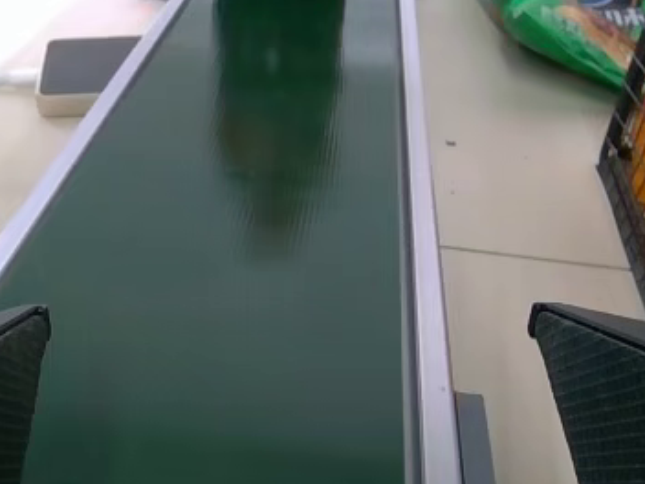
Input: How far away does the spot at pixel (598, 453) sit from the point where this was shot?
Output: Approx. 9.1 cm.
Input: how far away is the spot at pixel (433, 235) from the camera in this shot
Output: Approx. 16.7 cm.
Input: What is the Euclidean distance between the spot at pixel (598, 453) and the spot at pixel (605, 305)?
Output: Approx. 19.9 cm.
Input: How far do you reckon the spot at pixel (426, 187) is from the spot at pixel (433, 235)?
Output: Approx. 1.9 cm.
